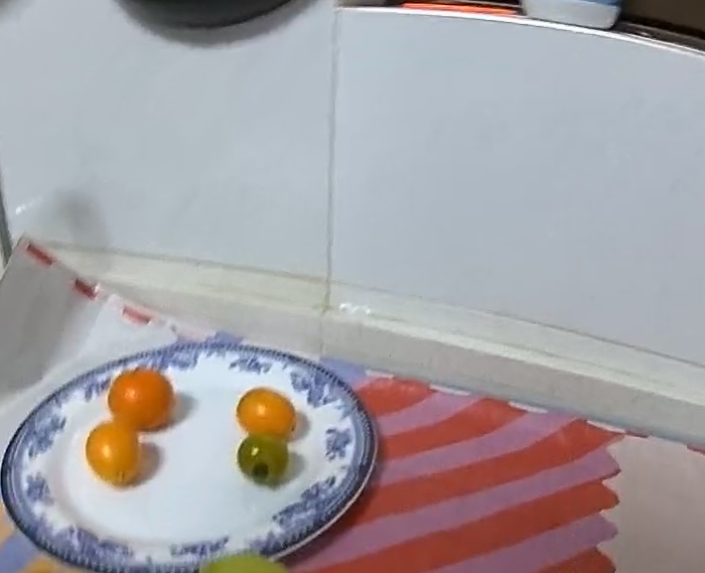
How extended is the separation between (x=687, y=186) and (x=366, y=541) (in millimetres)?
261

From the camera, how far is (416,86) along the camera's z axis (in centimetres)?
35.0

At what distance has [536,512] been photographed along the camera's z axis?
29.8 centimetres

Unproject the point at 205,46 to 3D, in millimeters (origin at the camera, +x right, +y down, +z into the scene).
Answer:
(-99, -169, 391)

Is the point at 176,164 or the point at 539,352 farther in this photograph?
the point at 176,164

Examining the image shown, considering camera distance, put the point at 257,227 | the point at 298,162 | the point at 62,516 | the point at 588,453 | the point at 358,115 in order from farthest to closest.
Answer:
the point at 257,227 → the point at 298,162 → the point at 358,115 → the point at 588,453 → the point at 62,516

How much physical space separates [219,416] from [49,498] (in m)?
0.121

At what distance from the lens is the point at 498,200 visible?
35.6 centimetres

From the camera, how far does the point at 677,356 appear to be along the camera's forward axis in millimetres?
341

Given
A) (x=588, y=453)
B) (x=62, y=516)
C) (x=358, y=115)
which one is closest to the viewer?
(x=62, y=516)

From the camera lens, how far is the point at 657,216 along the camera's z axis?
0.321m

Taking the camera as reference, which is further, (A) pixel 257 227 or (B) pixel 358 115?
(A) pixel 257 227

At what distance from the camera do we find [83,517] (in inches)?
10.95

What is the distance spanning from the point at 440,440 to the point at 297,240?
16.6 centimetres

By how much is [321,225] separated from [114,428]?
187 mm

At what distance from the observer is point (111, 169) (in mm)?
459

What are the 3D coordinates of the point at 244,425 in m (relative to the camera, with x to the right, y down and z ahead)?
(-0.062, 0.079, 0.342)

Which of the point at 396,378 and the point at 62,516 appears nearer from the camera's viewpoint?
the point at 62,516

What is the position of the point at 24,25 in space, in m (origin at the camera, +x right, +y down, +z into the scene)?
(-0.276, -0.239, 0.440)

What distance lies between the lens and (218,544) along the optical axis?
26.1cm

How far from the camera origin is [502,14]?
32.8 cm

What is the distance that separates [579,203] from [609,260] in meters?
0.039

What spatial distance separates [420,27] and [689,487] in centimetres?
31.3
